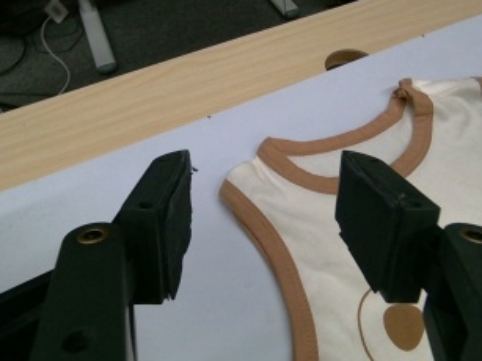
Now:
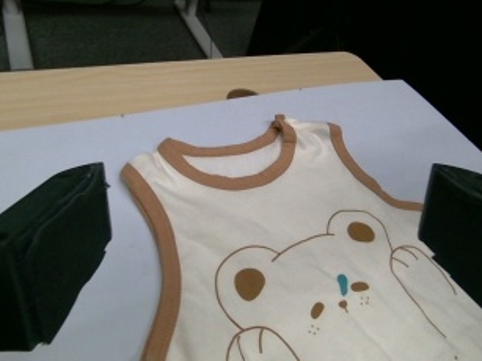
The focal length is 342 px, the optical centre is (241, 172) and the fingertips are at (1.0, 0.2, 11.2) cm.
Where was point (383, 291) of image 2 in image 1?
out of view
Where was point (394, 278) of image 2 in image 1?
out of view
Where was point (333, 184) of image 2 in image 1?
out of view
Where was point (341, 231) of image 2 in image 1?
out of view
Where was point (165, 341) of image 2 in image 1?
out of view
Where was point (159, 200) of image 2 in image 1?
[270, 223]
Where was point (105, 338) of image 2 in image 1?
out of view
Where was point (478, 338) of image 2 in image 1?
out of view
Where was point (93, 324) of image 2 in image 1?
out of view
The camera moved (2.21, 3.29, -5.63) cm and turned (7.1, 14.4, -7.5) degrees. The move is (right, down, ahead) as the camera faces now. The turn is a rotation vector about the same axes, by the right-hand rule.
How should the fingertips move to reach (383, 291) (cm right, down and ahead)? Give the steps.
In image 1: out of view, so can't triangulate
Depth ≈ 25.7 cm
Right of the camera = (x − centre x) × depth / focal length = (383 − 241) × 25.7 / 342 = 10.7 cm
Down from the camera = (y − centre y) × depth / focal length = (291 − 172) × 25.7 / 342 = 8.9 cm
From the fingertips = (right, down, depth) − fingertips = (10.7, 8.9, 25.7) − (1.0, 0.2, 11.2) = (9.7, 8.7, 14.5) cm
Would the fingertips close on that exact spot? no
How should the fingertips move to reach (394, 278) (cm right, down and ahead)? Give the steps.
In image 1: out of view, so can't triangulate
Depth ≈ 26.6 cm
Right of the camera = (x − centre x) × depth / focal length = (394 − 241) × 26.6 / 342 = 11.9 cm
Down from the camera = (y − centre y) × depth / focal length = (278 − 172) × 26.6 / 342 = 8.2 cm
From the fingertips = (right, down, depth) − fingertips = (11.9, 8.2, 26.6) − (1.0, 0.2, 11.2) = (10.9, 8.0, 15.4) cm
Would the fingertips close on that exact spot? no
